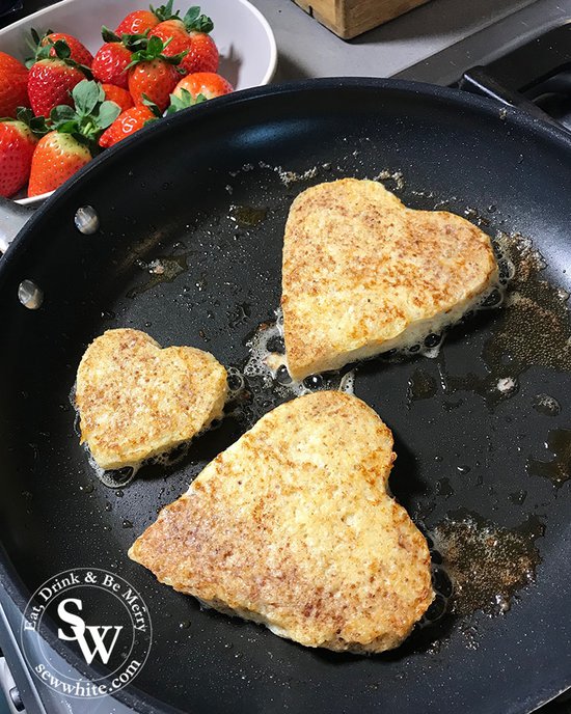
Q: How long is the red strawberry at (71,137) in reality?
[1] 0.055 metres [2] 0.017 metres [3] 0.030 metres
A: [1] 0.055 metres
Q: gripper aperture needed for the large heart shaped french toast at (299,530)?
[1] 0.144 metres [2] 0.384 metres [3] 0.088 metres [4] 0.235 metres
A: [3] 0.088 metres
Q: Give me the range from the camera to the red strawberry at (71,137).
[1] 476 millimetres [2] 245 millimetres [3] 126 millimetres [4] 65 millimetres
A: [1] 476 millimetres
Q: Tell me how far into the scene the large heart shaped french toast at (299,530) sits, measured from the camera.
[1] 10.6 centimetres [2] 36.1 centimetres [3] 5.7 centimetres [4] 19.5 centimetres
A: [2] 36.1 centimetres
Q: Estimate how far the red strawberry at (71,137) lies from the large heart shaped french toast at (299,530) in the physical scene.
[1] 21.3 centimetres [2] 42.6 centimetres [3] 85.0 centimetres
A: [1] 21.3 centimetres
